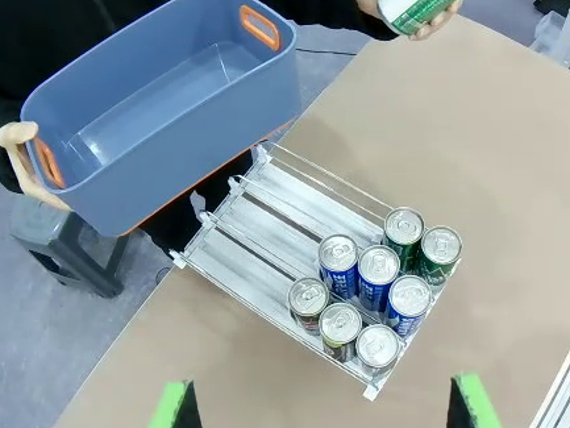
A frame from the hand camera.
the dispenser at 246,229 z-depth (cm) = 76.2
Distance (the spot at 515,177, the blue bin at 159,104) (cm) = 57.7
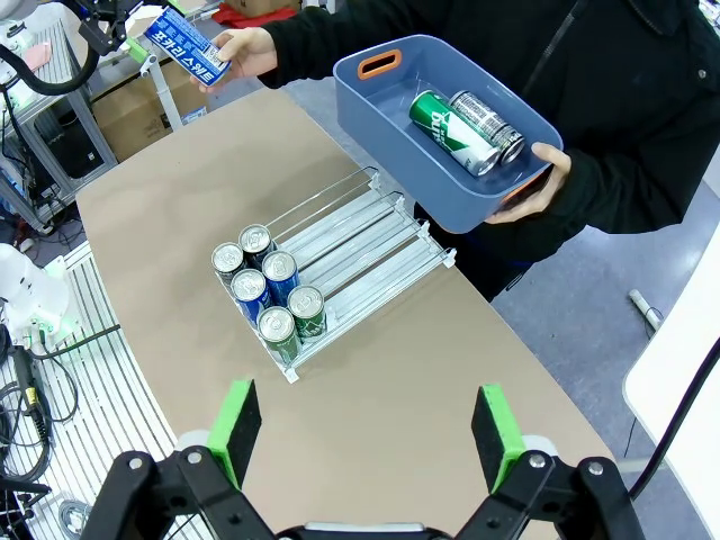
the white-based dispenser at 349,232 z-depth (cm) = 78.2
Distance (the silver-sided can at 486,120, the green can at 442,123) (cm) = 6.0
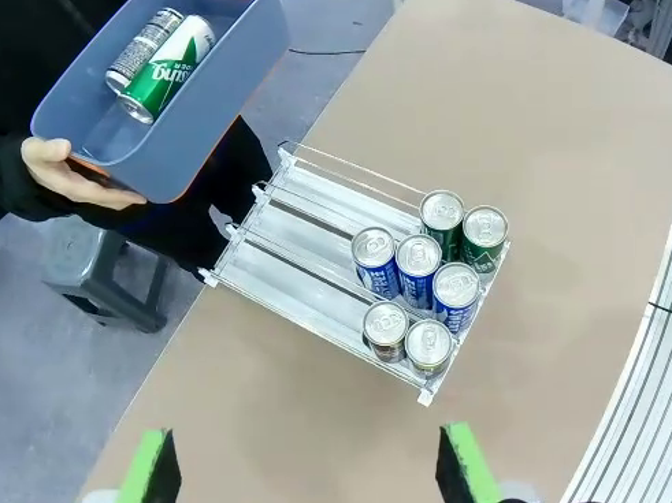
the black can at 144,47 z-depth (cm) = 50.7
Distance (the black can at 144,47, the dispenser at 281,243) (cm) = 35.0
